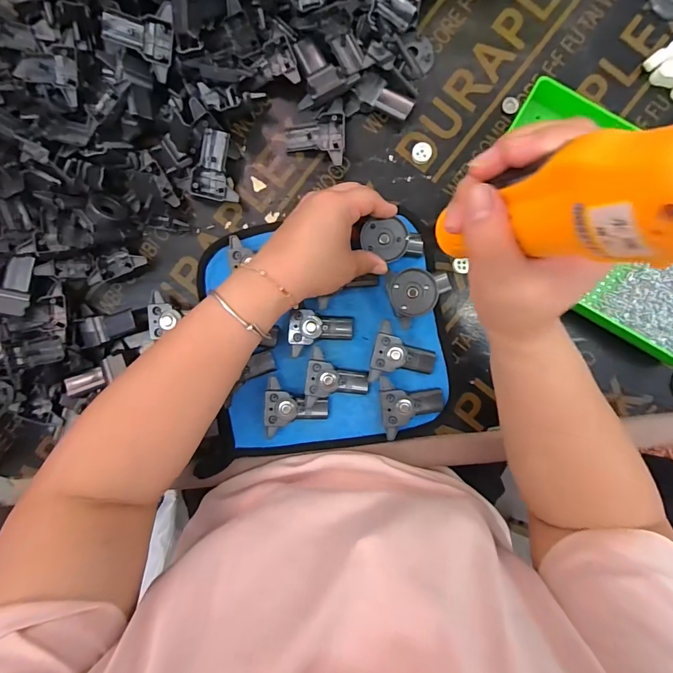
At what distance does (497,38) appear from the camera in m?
0.374

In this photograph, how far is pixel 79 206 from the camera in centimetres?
36.9

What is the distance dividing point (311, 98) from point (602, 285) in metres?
0.310

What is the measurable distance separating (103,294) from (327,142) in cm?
26.3

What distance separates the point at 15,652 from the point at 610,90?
581mm

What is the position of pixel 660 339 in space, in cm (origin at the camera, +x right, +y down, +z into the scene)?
(28.4, 0.3, 35.6)

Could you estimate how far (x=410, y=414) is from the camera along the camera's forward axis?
367 millimetres

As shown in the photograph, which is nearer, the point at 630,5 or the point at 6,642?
the point at 6,642

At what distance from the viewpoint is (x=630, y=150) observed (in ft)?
0.380

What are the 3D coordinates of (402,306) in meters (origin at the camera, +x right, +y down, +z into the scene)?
(0.058, -0.027, 0.360)

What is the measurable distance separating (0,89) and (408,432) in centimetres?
48.0

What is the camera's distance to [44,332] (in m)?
0.376

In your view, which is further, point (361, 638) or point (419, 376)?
point (419, 376)

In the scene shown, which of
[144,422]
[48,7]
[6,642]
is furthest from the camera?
[48,7]

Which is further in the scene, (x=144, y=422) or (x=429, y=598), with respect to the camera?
(x=144, y=422)

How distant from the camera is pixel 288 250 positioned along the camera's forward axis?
294mm

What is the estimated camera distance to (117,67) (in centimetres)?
35.3

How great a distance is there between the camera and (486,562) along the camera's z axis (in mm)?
261

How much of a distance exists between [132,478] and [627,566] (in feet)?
1.067

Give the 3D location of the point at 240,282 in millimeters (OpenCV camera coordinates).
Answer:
(-69, -39, 289)

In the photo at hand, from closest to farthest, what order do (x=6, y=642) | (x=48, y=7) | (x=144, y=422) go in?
(x=6, y=642) → (x=144, y=422) → (x=48, y=7)

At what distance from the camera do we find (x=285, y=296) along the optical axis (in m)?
0.289

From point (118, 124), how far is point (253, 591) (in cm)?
39.1
